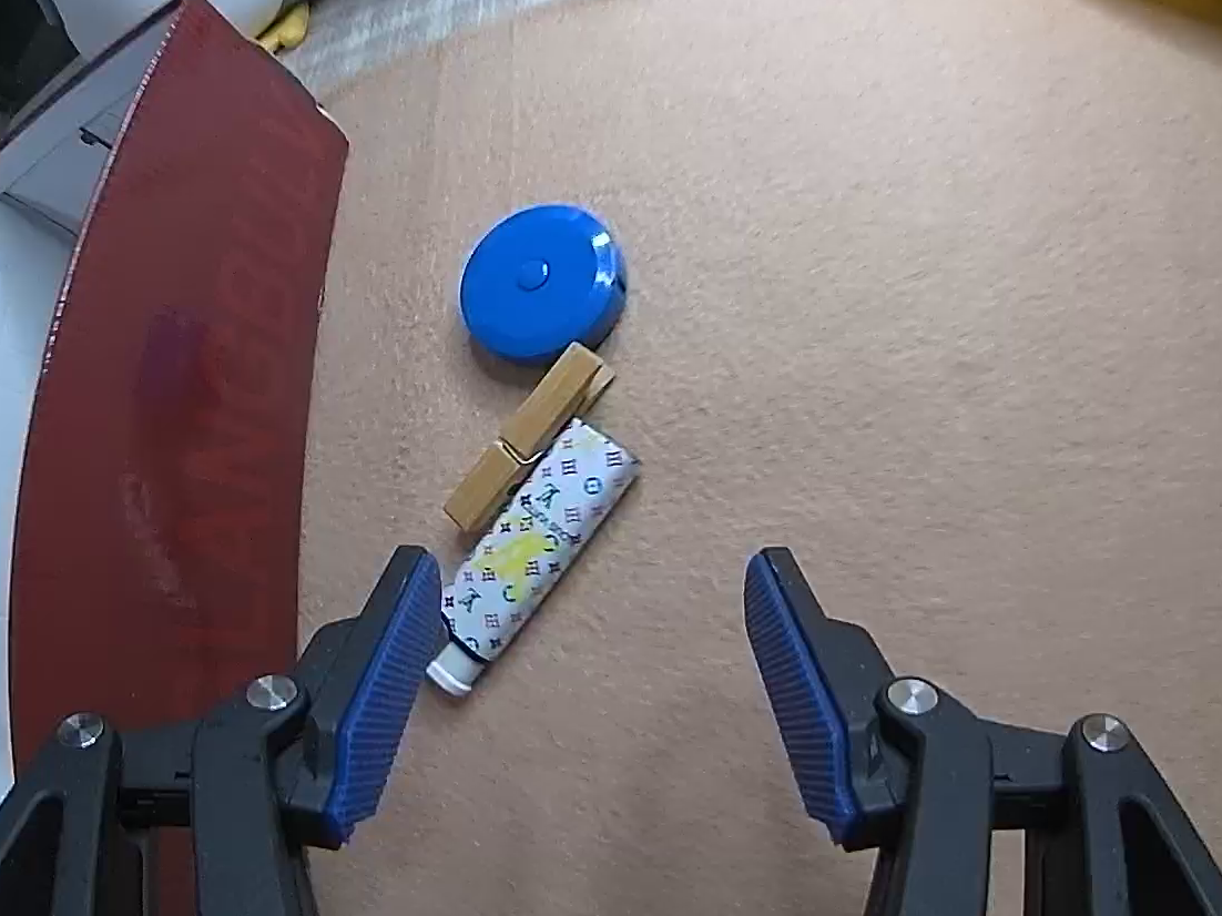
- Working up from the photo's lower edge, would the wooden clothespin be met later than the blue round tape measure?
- no
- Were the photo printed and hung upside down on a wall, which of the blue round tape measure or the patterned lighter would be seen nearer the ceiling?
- the patterned lighter
